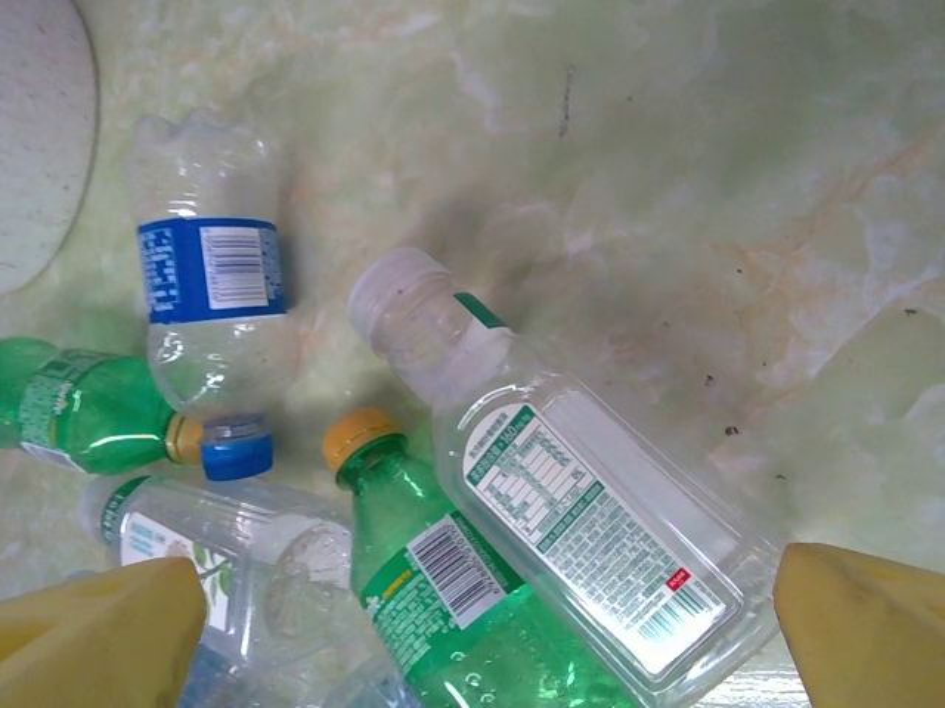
Q: To reach the white-capped bottle located at column 660, row 574, does the green bottle located at column 83, row 409 need to go left or right, judging by the image?
A: Right.
Q: Picture-wise, does getting the white-capped bottle located at column 660, row 574 to the green bottle located at column 83, row 409 require moving it down or up?
A: Up.
Q: The green bottle located at column 83, row 409 is the target. Does the white-capped bottle located at column 660, row 574 need to go farther from the camera or closer to it to reach it? Answer with one word.
A: Farther.
